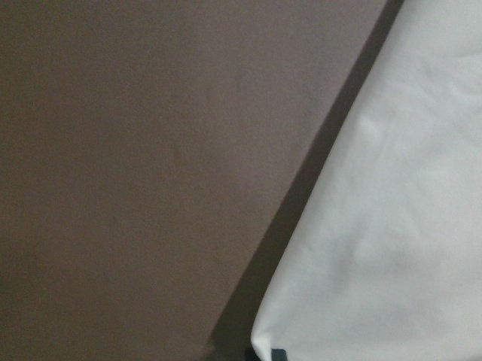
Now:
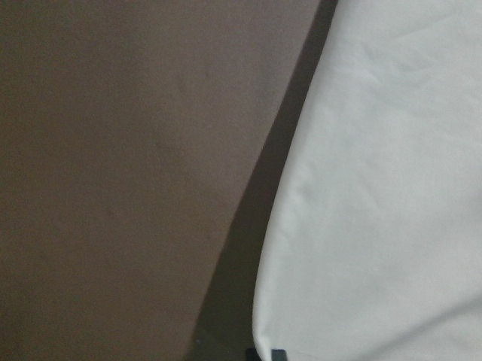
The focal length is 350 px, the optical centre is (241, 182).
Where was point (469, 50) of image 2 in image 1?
out of view
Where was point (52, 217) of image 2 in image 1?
[51, 215]
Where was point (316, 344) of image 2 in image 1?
out of view
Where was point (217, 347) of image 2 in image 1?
out of view
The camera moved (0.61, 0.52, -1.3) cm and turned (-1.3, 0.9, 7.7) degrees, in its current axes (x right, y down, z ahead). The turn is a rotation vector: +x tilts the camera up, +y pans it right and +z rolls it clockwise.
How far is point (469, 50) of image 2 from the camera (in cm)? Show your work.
Match in image 1: out of view, so can't triangulate
Estimated depth ≈ 18.6 cm
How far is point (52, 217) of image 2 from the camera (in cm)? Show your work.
Match in image 1: (51, 215)
Lens distortion: small
Corrected for the turn = (51, 215) rotated by (1.3, -0.9, -7.7) degrees = (50, 233)
Disparity in y = 233 − 217 = 16 px
Pixels from centre = 233 − 182 = 51 px
Depth = (focal length × move down − pixels from centre × move ahead) / disparity = (350 × 0.52 − 51 × (-1.3)) / 16 = (182 − (-66.3)) / 16 = 248.3 / 16 = 15.5 cm
